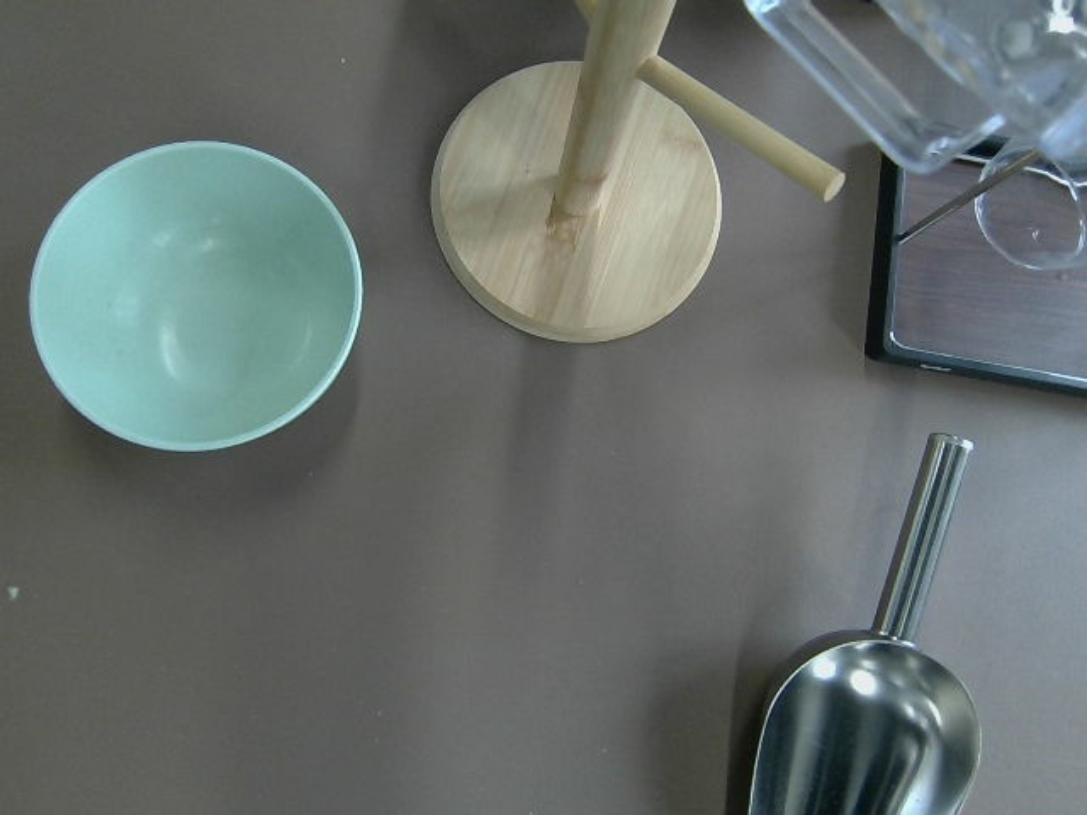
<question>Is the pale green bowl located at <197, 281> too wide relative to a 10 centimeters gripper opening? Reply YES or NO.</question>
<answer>YES</answer>
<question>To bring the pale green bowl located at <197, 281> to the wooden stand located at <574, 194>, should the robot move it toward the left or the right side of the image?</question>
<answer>right</answer>
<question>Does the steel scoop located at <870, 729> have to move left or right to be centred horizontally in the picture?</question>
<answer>left</answer>
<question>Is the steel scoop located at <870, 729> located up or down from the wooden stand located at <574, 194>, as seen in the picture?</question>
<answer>down</answer>
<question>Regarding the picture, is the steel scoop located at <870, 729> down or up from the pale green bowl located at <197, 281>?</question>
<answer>down</answer>
